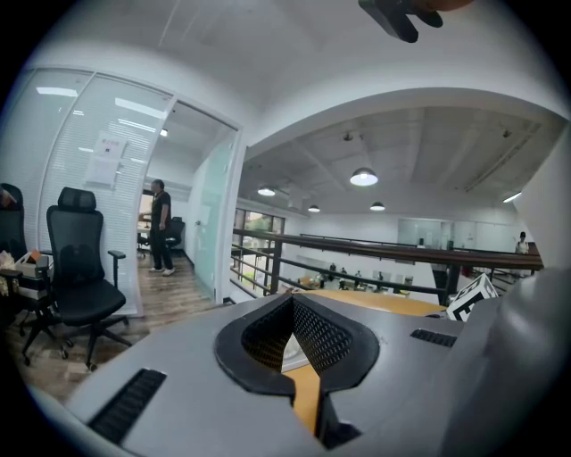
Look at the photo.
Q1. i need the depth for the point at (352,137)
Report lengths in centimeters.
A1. 205.5 centimeters

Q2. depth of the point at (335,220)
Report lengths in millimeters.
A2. 5997 millimeters

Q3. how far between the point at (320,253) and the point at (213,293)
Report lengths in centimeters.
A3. 560.8 centimeters

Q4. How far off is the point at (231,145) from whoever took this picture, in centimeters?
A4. 153.0 centimeters

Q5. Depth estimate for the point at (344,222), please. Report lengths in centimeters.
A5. 575.1 centimeters

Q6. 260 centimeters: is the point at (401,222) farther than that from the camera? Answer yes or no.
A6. yes

